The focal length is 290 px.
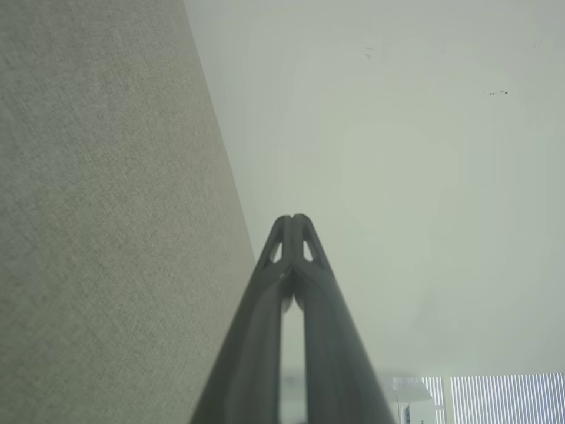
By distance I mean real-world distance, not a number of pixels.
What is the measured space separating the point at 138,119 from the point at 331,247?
642mm

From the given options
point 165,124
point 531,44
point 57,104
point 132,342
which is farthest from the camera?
point 531,44

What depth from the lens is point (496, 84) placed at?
527mm

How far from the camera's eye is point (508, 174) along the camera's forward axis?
639 millimetres

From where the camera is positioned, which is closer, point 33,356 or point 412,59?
point 33,356

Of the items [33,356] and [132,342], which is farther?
[132,342]

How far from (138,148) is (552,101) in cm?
76.1

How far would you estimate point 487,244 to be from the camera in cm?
76.2

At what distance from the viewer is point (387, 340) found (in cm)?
105.7

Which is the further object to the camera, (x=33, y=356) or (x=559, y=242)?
(x=559, y=242)

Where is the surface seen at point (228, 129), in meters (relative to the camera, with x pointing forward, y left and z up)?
(0.628, 0.115, 0.178)

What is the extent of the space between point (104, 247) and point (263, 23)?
0.485 m

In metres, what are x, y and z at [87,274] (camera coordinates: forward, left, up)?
(0.178, 0.114, -0.036)

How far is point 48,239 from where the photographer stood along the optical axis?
156 millimetres

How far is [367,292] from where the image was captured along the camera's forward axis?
2.996 feet

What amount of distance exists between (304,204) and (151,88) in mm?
513

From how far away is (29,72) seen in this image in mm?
147

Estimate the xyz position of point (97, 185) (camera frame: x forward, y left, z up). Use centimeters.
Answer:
(18.7, 11.5, 1.7)

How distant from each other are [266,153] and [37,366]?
553mm

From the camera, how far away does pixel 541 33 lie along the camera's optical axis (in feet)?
1.533

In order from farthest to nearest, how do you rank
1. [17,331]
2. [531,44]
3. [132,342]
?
[531,44]
[132,342]
[17,331]

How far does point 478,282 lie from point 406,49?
66.7 cm

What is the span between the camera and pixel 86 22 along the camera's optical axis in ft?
0.599
